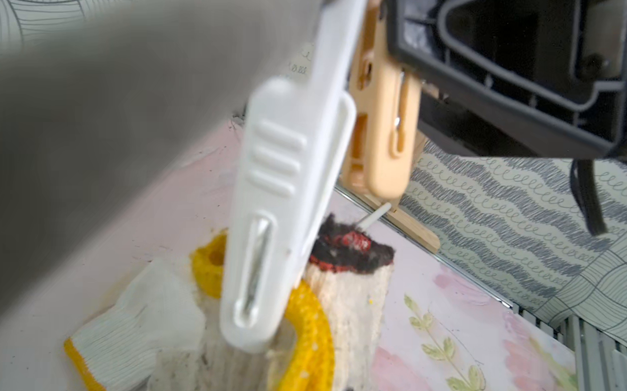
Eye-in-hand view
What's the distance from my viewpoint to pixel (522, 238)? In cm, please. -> 53.3 cm.
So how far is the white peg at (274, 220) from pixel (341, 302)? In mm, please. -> 32 mm.
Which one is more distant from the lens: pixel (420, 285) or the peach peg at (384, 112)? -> Pixel (420, 285).
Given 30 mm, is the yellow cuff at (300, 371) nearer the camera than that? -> No.
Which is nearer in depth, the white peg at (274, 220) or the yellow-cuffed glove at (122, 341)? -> The white peg.
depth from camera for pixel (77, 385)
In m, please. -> 0.282 m.
